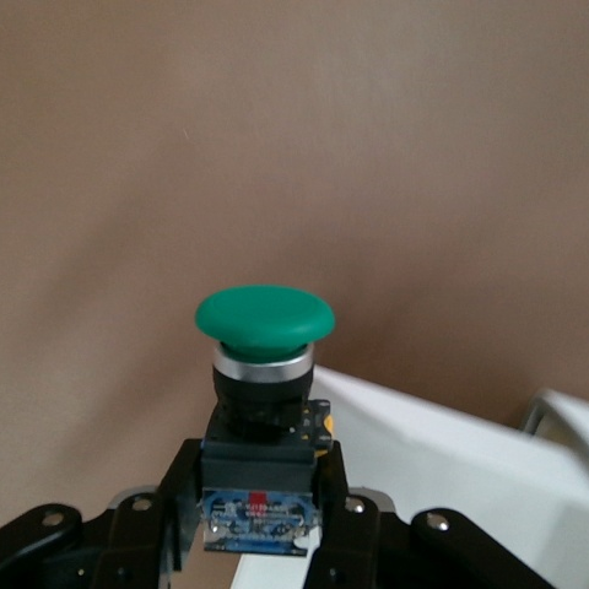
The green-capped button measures 3.9 cm across.
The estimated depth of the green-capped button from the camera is 13.0 cm.
